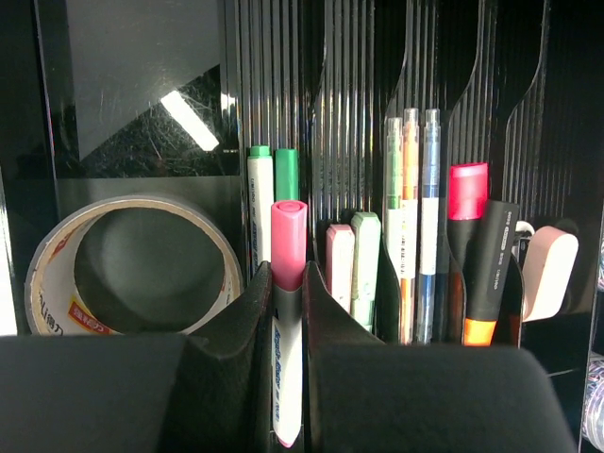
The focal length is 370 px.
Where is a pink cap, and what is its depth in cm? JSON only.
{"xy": [288, 236], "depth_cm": 12.8}
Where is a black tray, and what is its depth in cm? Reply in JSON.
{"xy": [142, 85], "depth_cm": 18.3}
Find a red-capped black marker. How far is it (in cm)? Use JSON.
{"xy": [467, 192], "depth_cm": 22.4}
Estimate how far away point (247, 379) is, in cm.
6.6
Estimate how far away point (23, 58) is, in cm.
16.7
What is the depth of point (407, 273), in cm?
22.6
